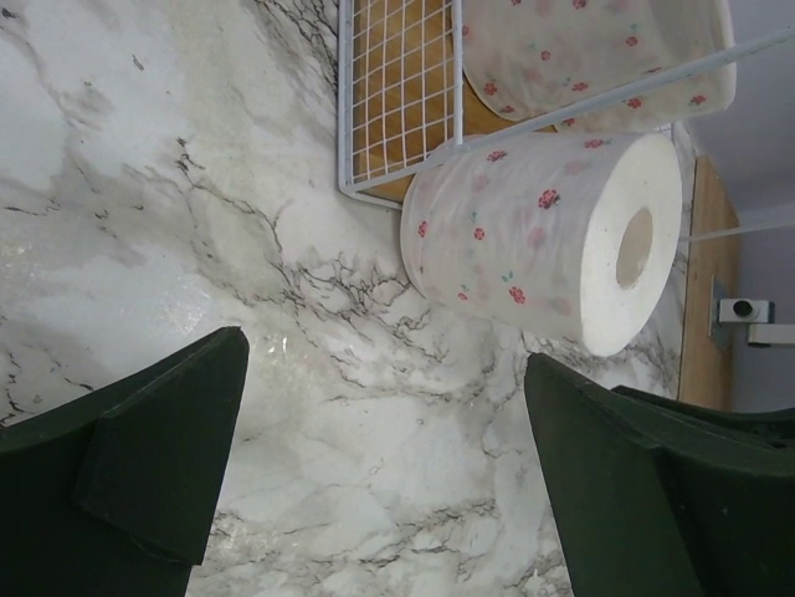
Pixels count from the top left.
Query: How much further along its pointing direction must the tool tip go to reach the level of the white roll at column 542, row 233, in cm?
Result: 8.1
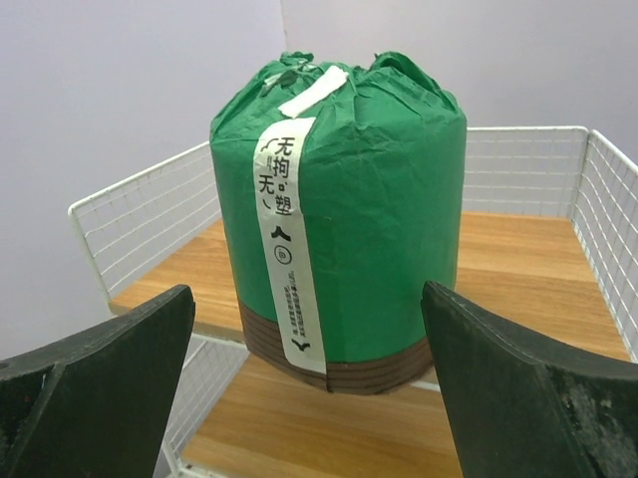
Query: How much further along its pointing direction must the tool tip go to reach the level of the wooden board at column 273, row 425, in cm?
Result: 1.9
